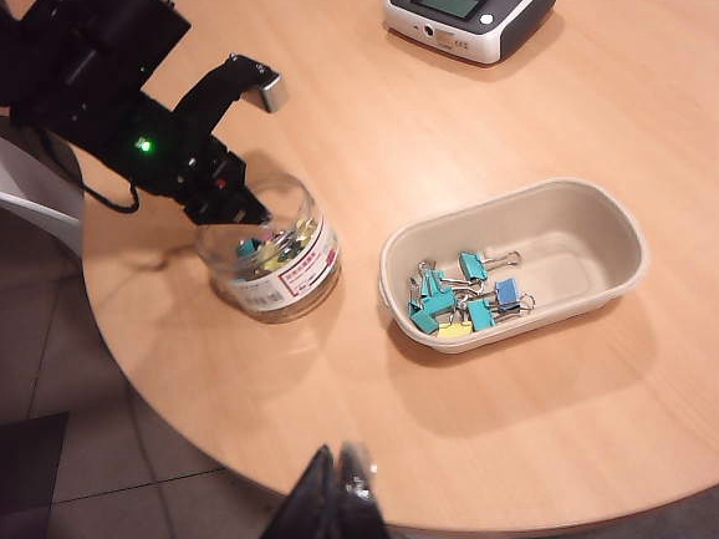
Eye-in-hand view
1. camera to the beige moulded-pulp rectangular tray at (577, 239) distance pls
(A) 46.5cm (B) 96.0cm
(A)
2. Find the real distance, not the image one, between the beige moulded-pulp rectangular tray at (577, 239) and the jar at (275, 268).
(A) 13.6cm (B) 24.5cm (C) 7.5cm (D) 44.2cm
(B)
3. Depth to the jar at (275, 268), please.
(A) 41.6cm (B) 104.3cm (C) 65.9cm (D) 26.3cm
(A)
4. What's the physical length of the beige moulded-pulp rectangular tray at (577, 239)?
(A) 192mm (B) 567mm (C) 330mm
(A)
